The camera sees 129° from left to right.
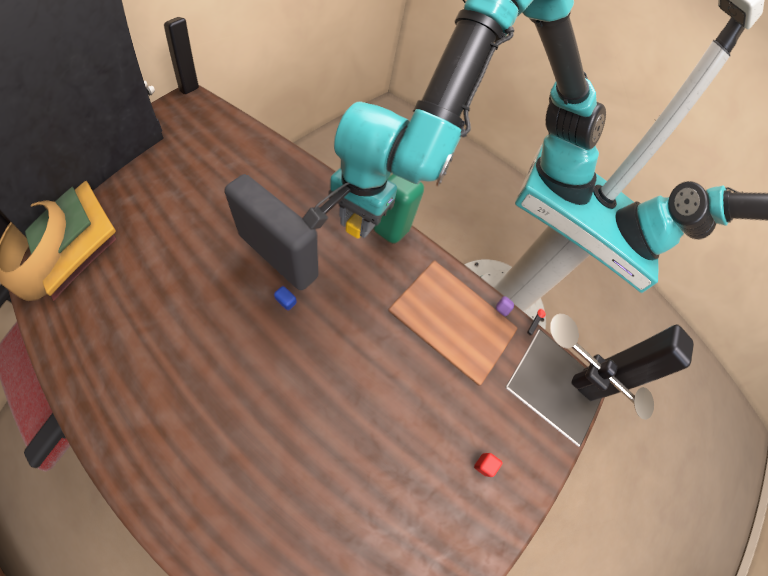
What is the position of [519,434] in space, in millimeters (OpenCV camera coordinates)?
(249, 269, 553)

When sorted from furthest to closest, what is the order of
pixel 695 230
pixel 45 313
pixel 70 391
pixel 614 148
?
1. pixel 614 148
2. pixel 695 230
3. pixel 45 313
4. pixel 70 391

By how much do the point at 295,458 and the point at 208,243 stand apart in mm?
450

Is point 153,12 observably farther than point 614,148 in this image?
No

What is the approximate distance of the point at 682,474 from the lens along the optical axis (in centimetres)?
126.7

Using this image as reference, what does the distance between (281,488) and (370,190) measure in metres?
0.480

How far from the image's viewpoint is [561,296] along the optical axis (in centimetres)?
167.2

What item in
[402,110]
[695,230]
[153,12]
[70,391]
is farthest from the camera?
[402,110]

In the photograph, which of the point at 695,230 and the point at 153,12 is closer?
the point at 695,230

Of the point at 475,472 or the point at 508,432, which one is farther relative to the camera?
the point at 508,432

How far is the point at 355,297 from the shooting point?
631mm

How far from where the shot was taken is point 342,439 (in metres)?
0.513

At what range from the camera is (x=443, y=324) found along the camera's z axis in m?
0.621

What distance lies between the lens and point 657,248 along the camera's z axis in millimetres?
726

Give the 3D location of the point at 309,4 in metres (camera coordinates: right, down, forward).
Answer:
(-0.352, -1.339, 1.194)

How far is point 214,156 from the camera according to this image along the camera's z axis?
0.745 m

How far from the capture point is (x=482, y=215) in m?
1.834

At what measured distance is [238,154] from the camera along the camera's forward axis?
75.7 centimetres

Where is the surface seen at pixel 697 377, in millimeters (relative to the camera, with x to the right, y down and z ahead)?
(2152, 615, 1583)

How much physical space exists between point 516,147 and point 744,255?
5.417 ft

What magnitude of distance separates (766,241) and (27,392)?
3.353 meters

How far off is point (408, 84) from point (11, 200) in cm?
235.6

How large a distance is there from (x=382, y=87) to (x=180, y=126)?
1.822 meters
